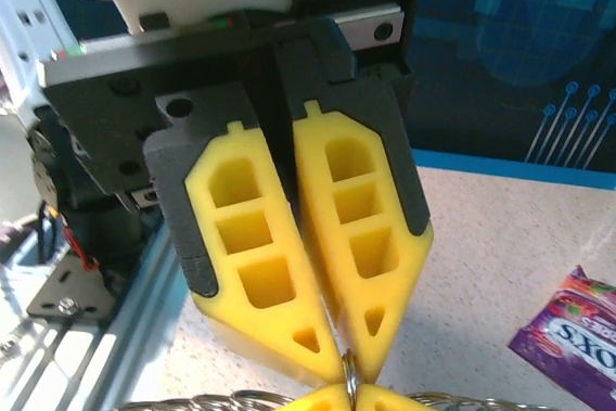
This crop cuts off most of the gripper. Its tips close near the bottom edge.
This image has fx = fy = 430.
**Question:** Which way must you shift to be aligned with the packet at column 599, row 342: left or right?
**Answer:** Pretty sure it's right.

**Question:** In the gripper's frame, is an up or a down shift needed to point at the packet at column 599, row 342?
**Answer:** Move the gripper down.

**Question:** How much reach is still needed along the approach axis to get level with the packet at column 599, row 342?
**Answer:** Something like 0.253 m.

